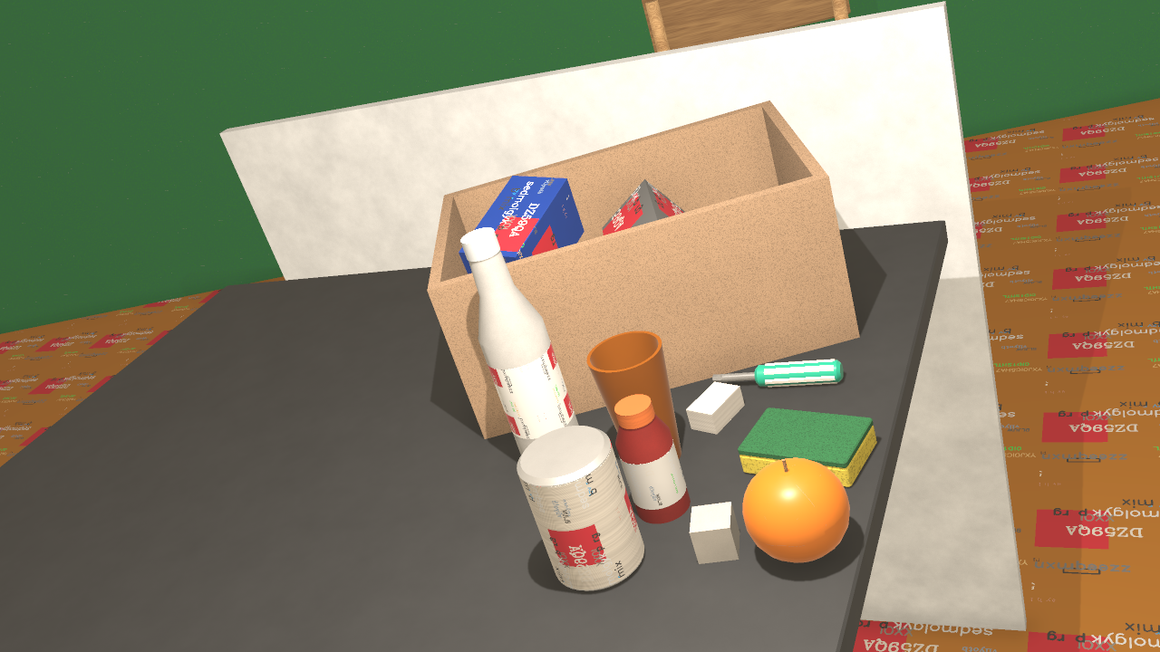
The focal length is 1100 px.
How far back from the bottle near (x=650, y=462) is the surface at (x=318, y=93) along the optical axis? Answer in cm. Roughly is fine. Digits only.

273

How far off is the block near (x=715, y=407) from whoever took this picture? Answer in cm. Roughly is fine. Digits only.

99

Is the surface at (x=833, y=444) nearer the camera than the surface at (x=718, y=385) is? Return a boolean.

True

How far is the screwdriver near (x=790, y=373) from me, looking through this camera? Answer in cm. Roughly is fine. Digits only.

101

Let me know the depth of the sponge near (x=809, y=441). Answer in cm. Roughly is fine. Digits only.

90

how far away is the surface at (x=310, y=158) from the camera in this shot
Answer in cm. Roughly is fine. Digits only.

169

Which has the lower depth value, the surface at (x=768, y=481) or the surface at (x=889, y=71)?

surface at (x=768, y=481)

Q: distance between the block near (x=715, y=407) and the screwdriver near (x=790, y=373)? Answer in cm. Roughly is fine. Digits only.

8

